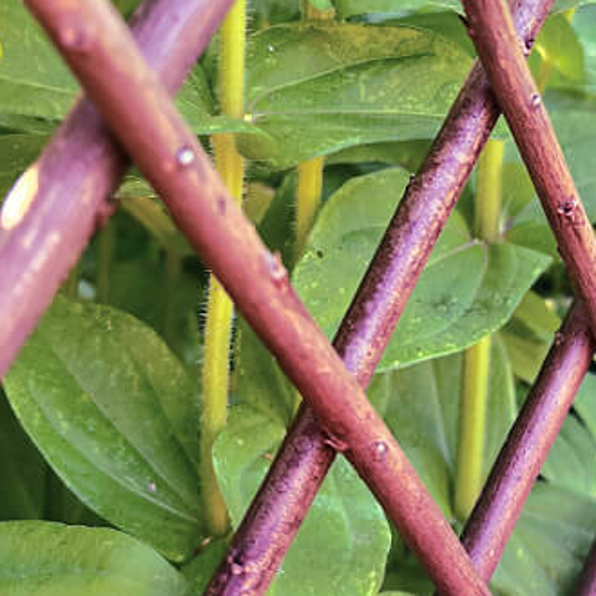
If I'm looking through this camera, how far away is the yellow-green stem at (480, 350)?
41.7 centimetres.
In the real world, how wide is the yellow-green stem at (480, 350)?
0.6 centimetres.
